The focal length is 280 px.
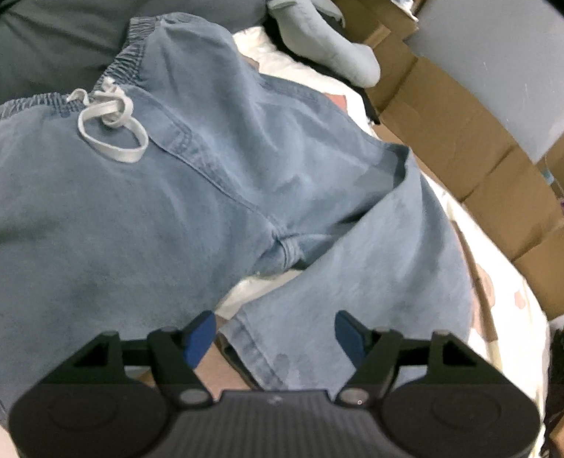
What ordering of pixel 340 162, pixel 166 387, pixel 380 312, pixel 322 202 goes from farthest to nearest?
1. pixel 340 162
2. pixel 322 202
3. pixel 380 312
4. pixel 166 387

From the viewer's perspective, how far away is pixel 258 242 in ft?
0.694

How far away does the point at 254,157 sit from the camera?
0.903 feet

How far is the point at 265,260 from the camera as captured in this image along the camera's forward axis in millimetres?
220

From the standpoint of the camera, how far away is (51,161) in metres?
0.148

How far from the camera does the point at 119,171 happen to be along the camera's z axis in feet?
0.590

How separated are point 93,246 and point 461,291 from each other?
37.9 centimetres

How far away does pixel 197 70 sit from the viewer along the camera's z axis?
267 millimetres

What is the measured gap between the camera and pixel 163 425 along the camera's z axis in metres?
0.042

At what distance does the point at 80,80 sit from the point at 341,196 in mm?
390

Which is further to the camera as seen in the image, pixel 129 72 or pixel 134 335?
pixel 129 72

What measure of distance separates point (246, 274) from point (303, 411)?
16.0 centimetres

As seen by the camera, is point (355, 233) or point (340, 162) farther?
point (340, 162)

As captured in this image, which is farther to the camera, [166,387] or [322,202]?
[322,202]

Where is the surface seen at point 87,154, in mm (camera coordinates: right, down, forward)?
(-154, -64, 168)

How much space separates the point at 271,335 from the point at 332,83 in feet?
1.336

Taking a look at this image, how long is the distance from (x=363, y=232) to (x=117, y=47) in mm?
407

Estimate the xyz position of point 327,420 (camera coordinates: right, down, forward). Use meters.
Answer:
(0.010, 0.041, 0.047)

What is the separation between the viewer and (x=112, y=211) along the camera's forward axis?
16.2 cm

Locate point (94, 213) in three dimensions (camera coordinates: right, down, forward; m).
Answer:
(-0.129, -0.013, 0.153)

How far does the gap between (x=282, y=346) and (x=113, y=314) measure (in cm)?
12.9

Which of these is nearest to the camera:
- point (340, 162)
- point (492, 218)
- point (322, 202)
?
point (322, 202)

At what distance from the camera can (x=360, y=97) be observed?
1.417 ft
